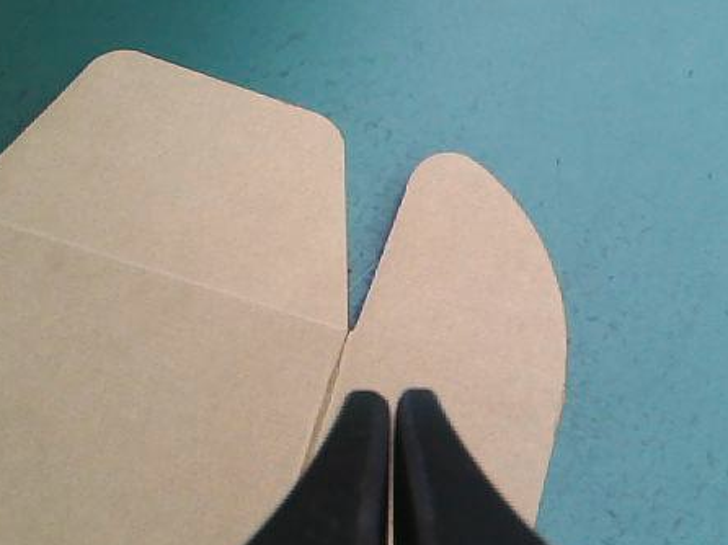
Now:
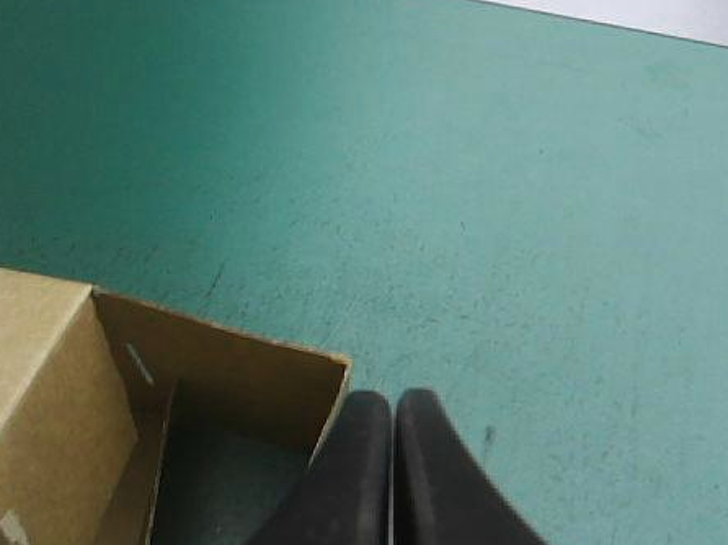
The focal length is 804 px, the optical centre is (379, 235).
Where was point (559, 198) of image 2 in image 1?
[698, 148]
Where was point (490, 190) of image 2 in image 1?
[606, 118]
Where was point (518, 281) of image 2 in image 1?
[615, 259]
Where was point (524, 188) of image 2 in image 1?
[653, 125]
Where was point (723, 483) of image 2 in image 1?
out of view
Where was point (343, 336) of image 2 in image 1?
[365, 293]
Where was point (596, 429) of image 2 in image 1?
[675, 487]
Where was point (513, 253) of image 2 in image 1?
[617, 218]
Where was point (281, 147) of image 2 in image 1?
out of view
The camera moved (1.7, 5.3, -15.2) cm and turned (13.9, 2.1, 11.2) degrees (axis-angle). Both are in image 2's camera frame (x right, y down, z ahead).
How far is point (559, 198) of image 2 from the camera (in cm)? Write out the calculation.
Same point in image 1: (698, 148)
Lens distortion: small
Corrected for the turn = (698, 148) rotated by (-13.9, -2.1, -11.2) degrees = (659, 286)
Disparity in x = 659 - 559 = 100 px
Pixels from centre = 659 - 379 = 280 px
Depth = (focal length × move right - pixels from centre × move ahead) / disparity = (804 × 1.7 - 280 × (-15.2)) / 100 = (1366.8 - (-4256)) / 100 = 5622.8 / 100 = 56.2 cm
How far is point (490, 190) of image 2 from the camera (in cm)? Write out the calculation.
Same point in image 1: (606, 118)
Lens distortion: small
Corrected for the turn = (606, 118) rotated by (-13.9, -2.1, -11.2) degrees = (565, 275)
Disparity in y = 275 - 190 = 85 px
Pixels from centre = 275 - 235 = 40 px
Depth = (focal length × move down - pixels from centre × move ahead) / disparity = (804 × 5.3 - 40 × (-15.2)) / 85 = (4261.2 - (-608)) / 85 = 4869.2 / 85 = 57.3 cm
